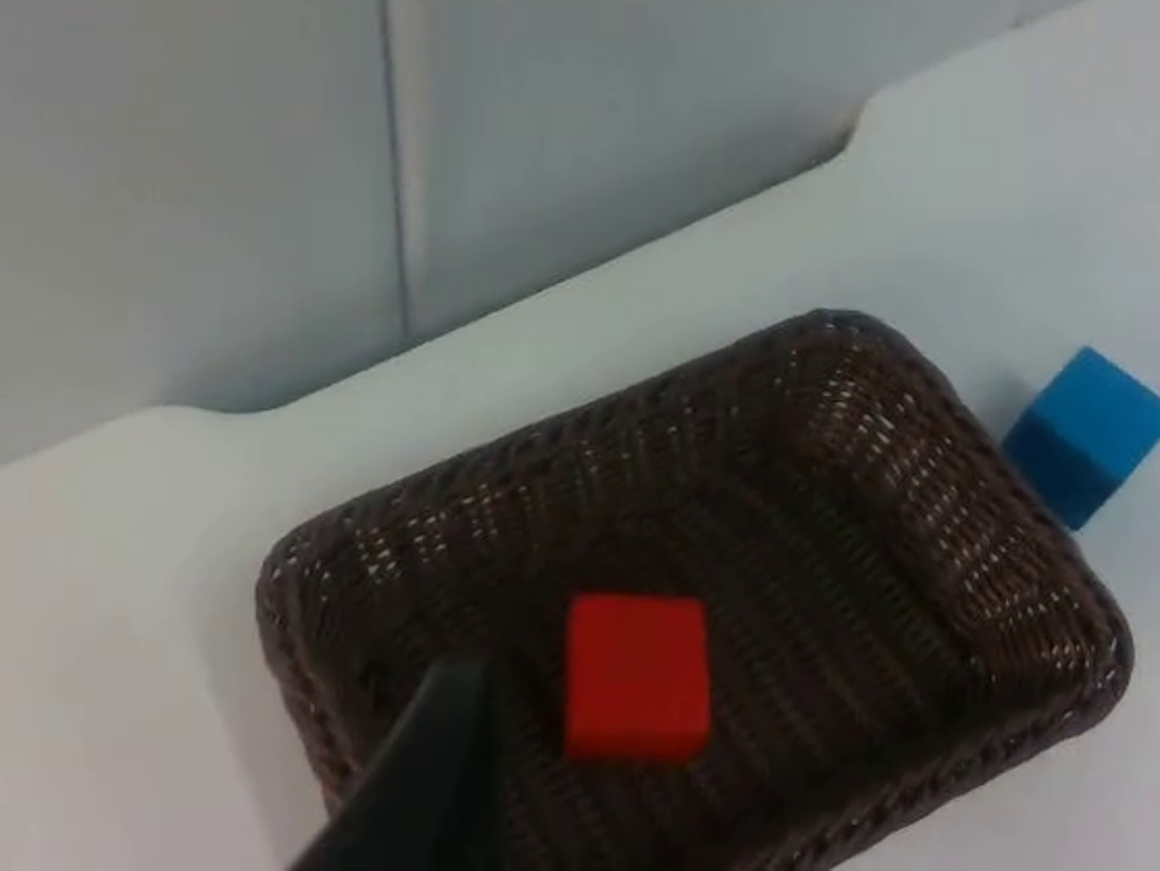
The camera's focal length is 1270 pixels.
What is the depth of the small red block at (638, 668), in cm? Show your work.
Real size ≈ 6.0 cm
Edges: (638, 596), (638, 759)
Size in the image = 759 - 596 = 163 px
Distance = focal length · real size / size in the image = 1270 · 6.0 / 163 = 46.7 cm
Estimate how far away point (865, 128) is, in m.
0.702
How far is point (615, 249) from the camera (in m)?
0.700
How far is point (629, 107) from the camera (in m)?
0.603
